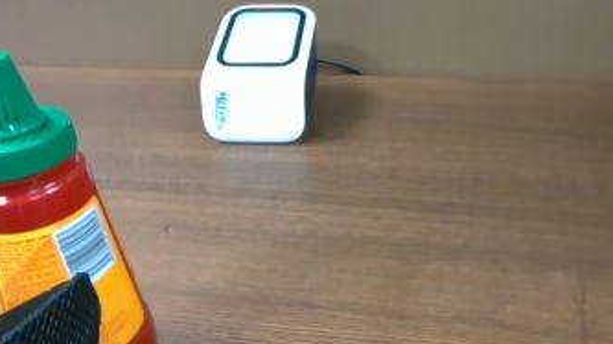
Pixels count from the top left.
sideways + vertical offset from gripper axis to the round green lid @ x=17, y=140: 5.4 inches to the left, then 1.4 inches down.
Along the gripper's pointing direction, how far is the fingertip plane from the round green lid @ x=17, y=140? Roughly 4.7 inches.
